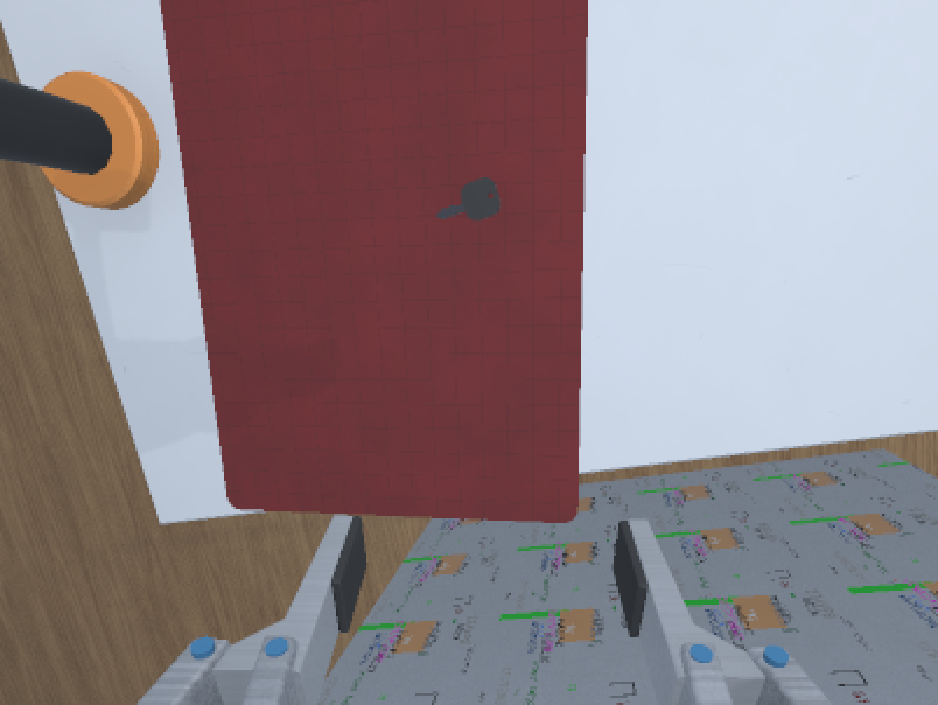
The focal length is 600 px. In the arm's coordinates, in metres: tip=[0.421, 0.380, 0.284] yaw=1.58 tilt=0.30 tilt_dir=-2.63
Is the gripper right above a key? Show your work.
Key: pixel (474, 201)
Spot straight below the gripper: (549, 383)
Offset right in the image: about -0.055 m
Offset up in the image: about 0.126 m
Image right, in the arm's axes = (cos(yaw), sin(yaw)) = (cos(1.58), sin(1.58)) = (-0.009, 1.000)
Image up, in the arm's axes = (-sin(yaw), cos(yaw)) = (-1.000, -0.009)
Move = offset right * image right + offset up * image up = -0.055 * (-0.009, 1.000) + 0.126 * (-1.000, -0.009) = (-0.126, -0.056) m
New position = tip + move = (0.421, 0.380) + (-0.126, -0.056) = (0.295, 0.324) m
Distance to move = sqrt((-0.126)^2 + (-0.056)^2) = 0.138 m
Lined up (within 0.02 m)? 0.138 >= 0.02, so no
